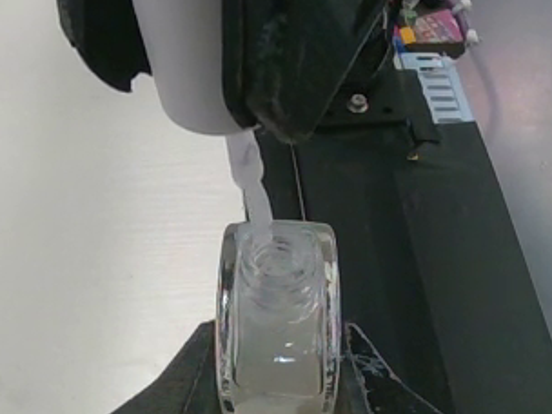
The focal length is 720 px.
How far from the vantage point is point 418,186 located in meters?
0.464

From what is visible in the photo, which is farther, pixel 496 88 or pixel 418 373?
pixel 496 88

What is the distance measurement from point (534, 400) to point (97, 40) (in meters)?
0.366

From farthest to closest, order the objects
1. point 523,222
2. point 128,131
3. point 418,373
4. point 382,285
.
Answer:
point 128,131 → point 523,222 → point 382,285 → point 418,373

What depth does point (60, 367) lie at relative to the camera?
15.25 inches

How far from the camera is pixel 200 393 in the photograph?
0.347ft

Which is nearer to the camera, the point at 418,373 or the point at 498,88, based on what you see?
the point at 418,373

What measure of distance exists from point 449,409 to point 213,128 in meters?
0.336

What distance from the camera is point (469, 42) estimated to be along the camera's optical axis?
0.549 m

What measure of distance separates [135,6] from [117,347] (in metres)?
0.344

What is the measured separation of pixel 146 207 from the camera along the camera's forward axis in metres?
0.452

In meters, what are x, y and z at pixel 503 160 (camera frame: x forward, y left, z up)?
(0.488, -0.156, 0.031)

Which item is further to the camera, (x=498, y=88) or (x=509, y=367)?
(x=498, y=88)

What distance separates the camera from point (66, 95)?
0.505 m

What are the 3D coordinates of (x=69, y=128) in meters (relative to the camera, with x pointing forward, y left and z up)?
(0.487, 0.139, 0.052)

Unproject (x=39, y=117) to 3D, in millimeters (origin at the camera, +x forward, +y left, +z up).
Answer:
(491, 161, 60)

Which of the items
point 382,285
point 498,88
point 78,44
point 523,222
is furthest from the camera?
point 498,88

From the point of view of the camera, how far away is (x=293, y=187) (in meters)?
0.467

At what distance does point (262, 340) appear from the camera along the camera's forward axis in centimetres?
11.8

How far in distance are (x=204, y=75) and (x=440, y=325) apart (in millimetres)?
357

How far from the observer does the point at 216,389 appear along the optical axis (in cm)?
11.5

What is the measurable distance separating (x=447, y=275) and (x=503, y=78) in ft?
0.609
